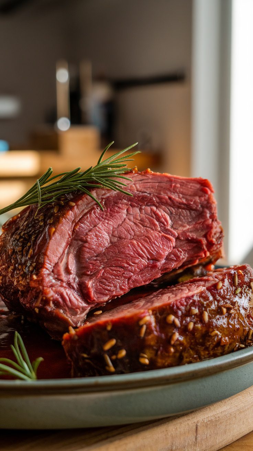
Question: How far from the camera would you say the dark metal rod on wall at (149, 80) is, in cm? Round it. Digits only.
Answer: 359

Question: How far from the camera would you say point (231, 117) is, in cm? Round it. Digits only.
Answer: 322

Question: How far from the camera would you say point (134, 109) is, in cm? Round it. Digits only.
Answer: 372

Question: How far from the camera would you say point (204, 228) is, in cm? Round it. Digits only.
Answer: 184

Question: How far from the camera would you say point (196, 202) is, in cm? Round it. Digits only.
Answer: 183

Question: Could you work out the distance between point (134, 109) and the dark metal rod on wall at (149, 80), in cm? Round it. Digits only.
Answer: 19

